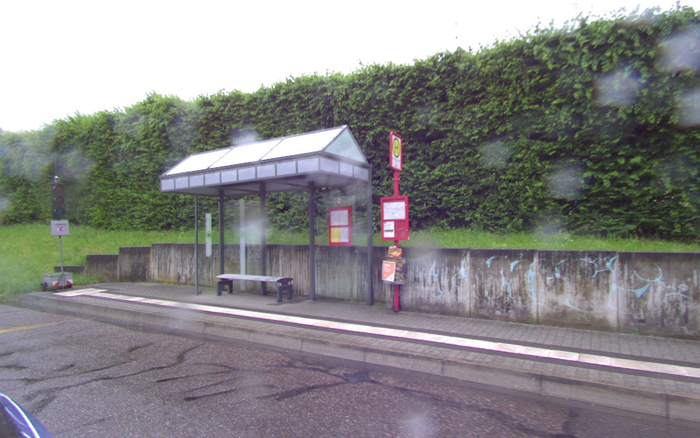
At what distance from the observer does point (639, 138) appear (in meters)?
7.24

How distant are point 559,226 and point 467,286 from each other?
8.97ft

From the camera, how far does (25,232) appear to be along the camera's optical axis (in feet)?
55.1

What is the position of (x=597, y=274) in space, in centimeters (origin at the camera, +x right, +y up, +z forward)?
(338, -73, 550)

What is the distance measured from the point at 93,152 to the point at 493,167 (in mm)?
13929

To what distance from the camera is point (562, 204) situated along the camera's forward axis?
777cm

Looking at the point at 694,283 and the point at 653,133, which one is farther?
the point at 653,133

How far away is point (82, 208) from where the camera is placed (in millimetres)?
16081

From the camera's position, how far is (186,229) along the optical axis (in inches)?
531

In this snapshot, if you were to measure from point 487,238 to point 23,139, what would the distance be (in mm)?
20658

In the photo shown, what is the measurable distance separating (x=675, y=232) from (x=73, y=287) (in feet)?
45.6

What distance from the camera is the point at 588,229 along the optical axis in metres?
7.21

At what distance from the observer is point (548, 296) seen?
19.0 ft

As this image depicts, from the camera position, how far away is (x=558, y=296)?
577 centimetres

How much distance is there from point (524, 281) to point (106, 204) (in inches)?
592

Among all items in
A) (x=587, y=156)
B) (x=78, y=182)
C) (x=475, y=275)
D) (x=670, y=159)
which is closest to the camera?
(x=475, y=275)

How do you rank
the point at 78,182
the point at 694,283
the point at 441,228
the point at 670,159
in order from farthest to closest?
the point at 78,182 → the point at 441,228 → the point at 670,159 → the point at 694,283

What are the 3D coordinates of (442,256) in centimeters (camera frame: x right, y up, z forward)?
(152, -60, 666)

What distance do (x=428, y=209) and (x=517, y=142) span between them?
7.68ft

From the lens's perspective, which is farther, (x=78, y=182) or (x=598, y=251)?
(x=78, y=182)

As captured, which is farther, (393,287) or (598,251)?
(393,287)

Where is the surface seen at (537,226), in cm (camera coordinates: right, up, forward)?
(374, -15, 804)

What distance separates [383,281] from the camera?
683 centimetres
